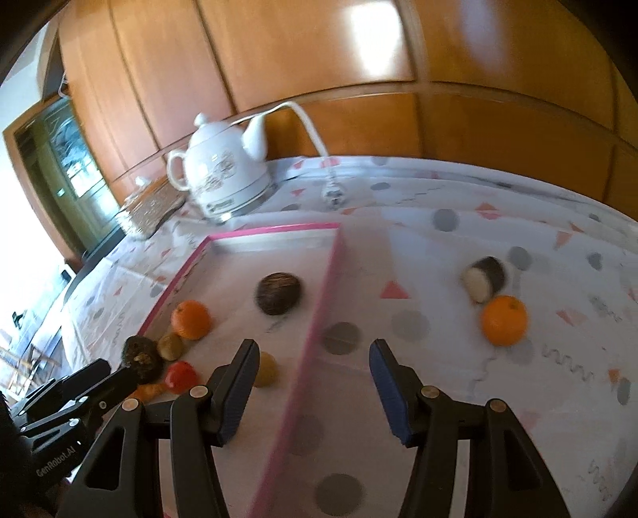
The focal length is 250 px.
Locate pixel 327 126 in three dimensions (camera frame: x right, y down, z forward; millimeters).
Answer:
(26, -275, 384)

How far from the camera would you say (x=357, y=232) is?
0.27 m

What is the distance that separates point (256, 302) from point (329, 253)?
0.09 metres

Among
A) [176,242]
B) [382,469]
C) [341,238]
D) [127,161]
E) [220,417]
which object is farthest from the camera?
[127,161]

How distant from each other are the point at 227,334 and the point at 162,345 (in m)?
0.07

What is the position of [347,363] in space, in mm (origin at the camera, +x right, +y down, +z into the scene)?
(25, 63, 173)

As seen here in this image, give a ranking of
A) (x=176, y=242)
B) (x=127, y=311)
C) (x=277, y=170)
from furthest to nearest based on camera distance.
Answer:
(x=277, y=170) → (x=176, y=242) → (x=127, y=311)

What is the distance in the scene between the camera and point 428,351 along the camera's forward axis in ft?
0.54

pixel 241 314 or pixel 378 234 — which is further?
pixel 378 234

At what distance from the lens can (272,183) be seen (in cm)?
43.6

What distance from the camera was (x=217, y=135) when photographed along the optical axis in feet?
1.09

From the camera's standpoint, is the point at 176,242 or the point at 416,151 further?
the point at 176,242

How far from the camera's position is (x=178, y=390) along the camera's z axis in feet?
0.54

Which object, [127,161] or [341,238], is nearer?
[341,238]

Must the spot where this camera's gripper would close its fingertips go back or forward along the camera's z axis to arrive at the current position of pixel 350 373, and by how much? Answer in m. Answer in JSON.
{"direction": "forward", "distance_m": 0.038}

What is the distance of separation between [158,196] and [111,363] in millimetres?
434

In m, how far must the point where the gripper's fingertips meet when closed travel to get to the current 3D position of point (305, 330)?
0.07

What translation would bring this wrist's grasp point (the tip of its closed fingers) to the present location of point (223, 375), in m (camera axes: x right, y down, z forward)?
(-0.035, 0.001, -0.046)

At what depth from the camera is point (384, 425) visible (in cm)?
13.4

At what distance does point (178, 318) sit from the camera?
20.1 cm

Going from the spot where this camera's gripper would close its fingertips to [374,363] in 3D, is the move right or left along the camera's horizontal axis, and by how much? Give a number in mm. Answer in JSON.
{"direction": "right", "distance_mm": 27}

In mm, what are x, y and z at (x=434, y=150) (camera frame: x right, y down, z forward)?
(200, -211, 332)

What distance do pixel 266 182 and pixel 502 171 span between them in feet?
1.34

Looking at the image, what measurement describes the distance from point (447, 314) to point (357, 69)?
15.01 inches

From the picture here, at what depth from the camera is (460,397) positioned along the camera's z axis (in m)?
0.13

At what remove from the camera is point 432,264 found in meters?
0.22

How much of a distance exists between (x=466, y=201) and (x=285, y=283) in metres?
0.26
